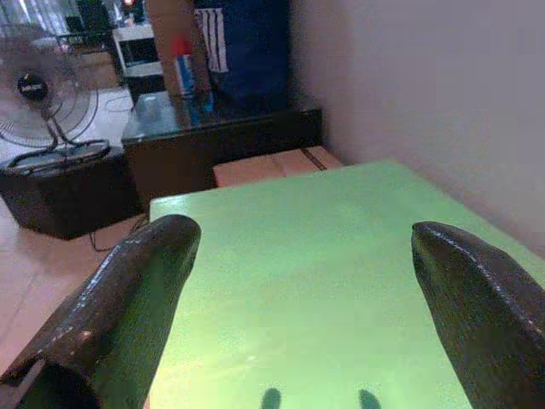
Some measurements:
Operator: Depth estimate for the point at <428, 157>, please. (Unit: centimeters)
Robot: Looks like 58.7 cm.
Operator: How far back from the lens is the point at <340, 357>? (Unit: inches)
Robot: About 12.4 in from the camera.
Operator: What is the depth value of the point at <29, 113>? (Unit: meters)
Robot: Estimated at 1.263 m.
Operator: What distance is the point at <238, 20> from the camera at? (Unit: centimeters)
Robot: It's roughly 96.0 cm from the lens.
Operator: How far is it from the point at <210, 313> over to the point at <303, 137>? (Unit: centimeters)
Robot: I get 67.7 cm.
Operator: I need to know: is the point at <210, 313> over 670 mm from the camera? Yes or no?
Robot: no
